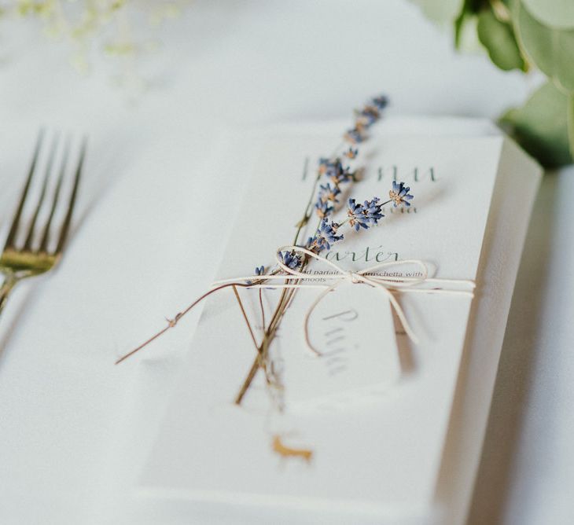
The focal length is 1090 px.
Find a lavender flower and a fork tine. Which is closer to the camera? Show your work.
Lavender flower: at (324, 236), depth ≈ 39.6 cm
Fork tine: at (23, 192), depth ≈ 46.8 cm
Compare the depths: 39.6 < 46.8
Closer: lavender flower
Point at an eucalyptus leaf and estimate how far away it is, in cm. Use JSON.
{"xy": [543, 126], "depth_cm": 46.5}
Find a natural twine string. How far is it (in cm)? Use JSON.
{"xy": [352, 278], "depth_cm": 37.9}
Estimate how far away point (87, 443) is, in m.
0.381
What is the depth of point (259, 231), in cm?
41.3
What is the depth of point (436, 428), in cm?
34.0
